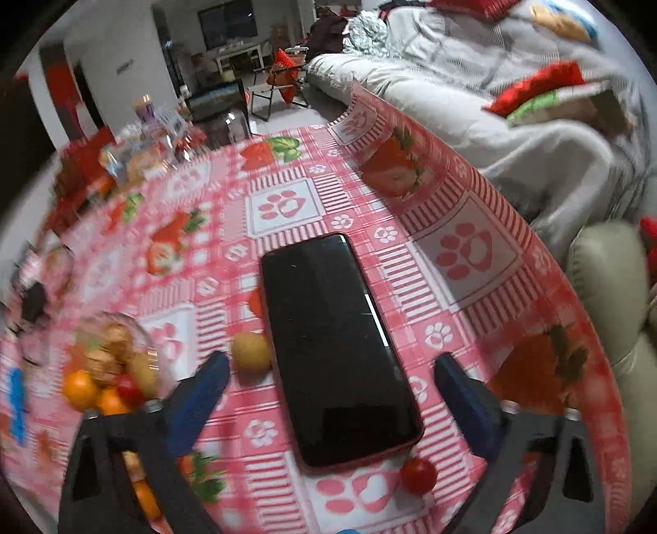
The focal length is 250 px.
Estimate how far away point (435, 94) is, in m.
0.682
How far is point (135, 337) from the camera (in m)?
0.126
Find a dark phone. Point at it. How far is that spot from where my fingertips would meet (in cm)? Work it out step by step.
Where the fingertips would meet: pixel (333, 350), depth ≈ 12.9 cm
Dark phone: pixel (337, 349), depth ≈ 14.7 cm
Forward = object depth - fingertip depth = 14.7 - 12.9 = 1.8 cm
Right of the fingertips ≈ 0.2 cm
Down from the fingertips ≈ 0.5 cm
Straight-line distance = √(forward² + right² + down²) = √(1.8² + 0.2² + 0.5²) = 1.9 cm
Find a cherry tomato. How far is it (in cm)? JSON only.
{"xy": [418, 475], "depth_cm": 9.6}
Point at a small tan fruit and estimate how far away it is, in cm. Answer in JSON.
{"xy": [251, 352], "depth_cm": 14.0}
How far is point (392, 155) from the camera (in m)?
0.236
